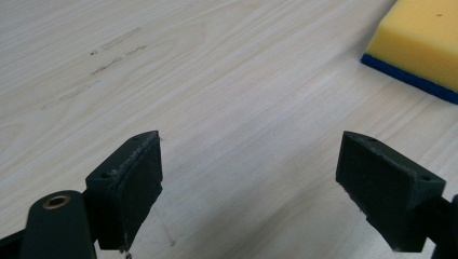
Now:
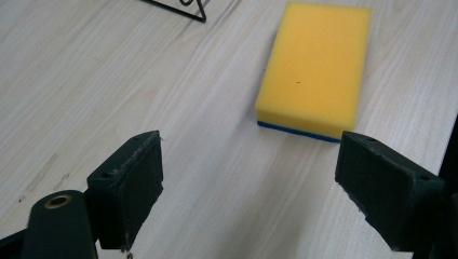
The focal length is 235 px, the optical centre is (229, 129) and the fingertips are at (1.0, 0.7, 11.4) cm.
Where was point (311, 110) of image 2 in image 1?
[450, 42]
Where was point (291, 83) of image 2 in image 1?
[429, 14]
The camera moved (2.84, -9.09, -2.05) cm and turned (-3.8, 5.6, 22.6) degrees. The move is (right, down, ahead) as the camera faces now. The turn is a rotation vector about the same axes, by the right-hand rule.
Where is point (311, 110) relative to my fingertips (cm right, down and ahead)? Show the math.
Match in image 1: (450, 42)
Lens distortion: small
With the camera's turn undone = (450, 42) rotated by (3.8, -5.6, -22.6) degrees = (368, -41)
Shift in y = -41 - 110 = -151 px
Pixels from centre = -41 - 129 = -170 px
Depth = (focal length * move down - pixels from centre * move ahead) / shift = (235 * (-9.09) - (-170) * (-2.05)) / (-151) = (-2136.15 - 348.5) / (-151) = -2484.65 / (-151) = 16.5 cm
Right of the camera = (x - centre x) * depth / focal length = (311 - 229) * 16.5 / 235 = 5.8 cm
Down from the camera = (y - centre y) * depth / focal length = (110 - 129) * 16.5 / 235 = -1.3 cm
Offset = (right, down, depth) - fingertips = (5.8, -1.3, 16.5) - (1.0, 0.7, 11.4) = (4.8, -2.0, 5.1) cm
Would the fingertips close on that exact spot? no
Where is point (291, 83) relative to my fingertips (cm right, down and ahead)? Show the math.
Match in image 1: (429, 14)
Lens distortion: small
With the camera's turn undone = (429, 14) rotated by (3.8, -5.6, -22.6) degrees = (341, -61)
Shift in y = -61 - 83 = -144 px
Pixels from centre = -61 - 129 = -190 px
Depth = (focal length * move down - pixels from centre * move ahead) / shift = (235 * (-9.09) - (-190) * (-2.05)) / (-144) = (-2136.15 - 389.5) / (-144) = -2525.65 / (-144) = 17.5 cm
Right of the camera = (x - centre x) * depth / focal length = (291 - 229) * 17.5 / 235 = 4.6 cm
Down from the camera = (y - centre y) * depth / focal length = (83 - 129) * 17.5 / 235 = -3.4 cm
Offset = (right, down, depth) - fingertips = (4.6, -3.4, 17.5) - (1.0, 0.7, 11.4) = (3.6, -4.1, 6.1) cm
Would the fingertips close on that exact spot? no
